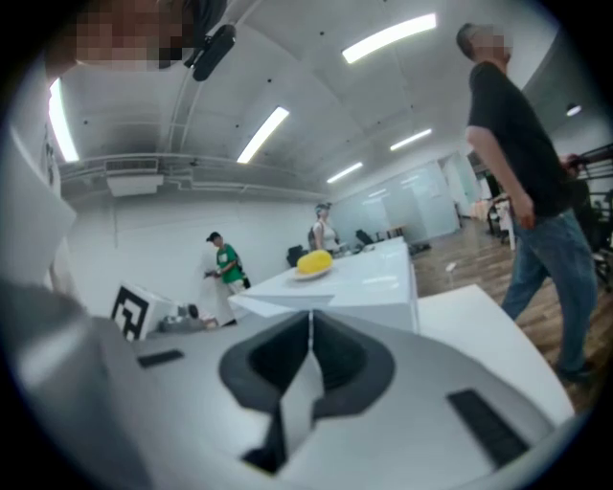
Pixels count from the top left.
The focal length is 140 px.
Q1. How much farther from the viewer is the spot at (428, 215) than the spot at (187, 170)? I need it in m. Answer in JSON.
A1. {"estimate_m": 1.73}

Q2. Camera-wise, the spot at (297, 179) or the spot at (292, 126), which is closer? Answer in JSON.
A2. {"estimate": "spot at (292, 126)"}

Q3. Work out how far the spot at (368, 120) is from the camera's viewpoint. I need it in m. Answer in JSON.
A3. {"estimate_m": 3.14}

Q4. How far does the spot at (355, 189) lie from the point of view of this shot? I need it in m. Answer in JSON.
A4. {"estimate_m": 5.34}

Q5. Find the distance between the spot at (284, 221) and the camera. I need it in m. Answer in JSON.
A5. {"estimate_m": 4.41}

